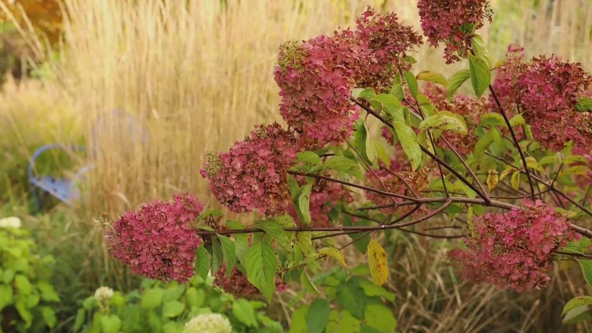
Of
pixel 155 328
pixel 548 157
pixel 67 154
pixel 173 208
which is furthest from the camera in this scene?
pixel 67 154

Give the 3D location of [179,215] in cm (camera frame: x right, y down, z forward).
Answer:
(-18, 8, 121)

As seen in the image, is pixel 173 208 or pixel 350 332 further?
pixel 350 332

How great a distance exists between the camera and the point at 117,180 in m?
3.32

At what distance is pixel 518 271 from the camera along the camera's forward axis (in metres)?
1.14

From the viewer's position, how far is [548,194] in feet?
8.88

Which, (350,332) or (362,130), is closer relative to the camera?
(362,130)

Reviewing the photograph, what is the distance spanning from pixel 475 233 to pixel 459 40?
31 cm

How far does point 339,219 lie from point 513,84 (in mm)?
661

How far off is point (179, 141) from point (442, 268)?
3.85 feet

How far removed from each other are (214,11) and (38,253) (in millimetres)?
1284

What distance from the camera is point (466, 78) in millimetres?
1259

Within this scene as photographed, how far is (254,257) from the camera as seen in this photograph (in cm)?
121

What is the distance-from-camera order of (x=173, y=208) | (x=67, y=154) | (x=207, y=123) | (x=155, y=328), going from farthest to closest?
1. (x=67, y=154)
2. (x=207, y=123)
3. (x=155, y=328)
4. (x=173, y=208)

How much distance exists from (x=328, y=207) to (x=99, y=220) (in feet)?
1.79

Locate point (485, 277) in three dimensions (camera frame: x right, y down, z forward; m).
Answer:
(0.37, 0.21, 1.49)

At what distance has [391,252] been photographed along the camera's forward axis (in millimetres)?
2674

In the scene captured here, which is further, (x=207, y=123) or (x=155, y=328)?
(x=207, y=123)

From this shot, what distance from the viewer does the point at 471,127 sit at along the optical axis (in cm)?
163

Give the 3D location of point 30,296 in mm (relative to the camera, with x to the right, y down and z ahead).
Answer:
(-954, 466, 2798)

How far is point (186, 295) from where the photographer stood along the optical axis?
8.07 ft

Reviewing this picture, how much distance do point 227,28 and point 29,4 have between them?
3671mm

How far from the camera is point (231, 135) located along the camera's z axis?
3071mm
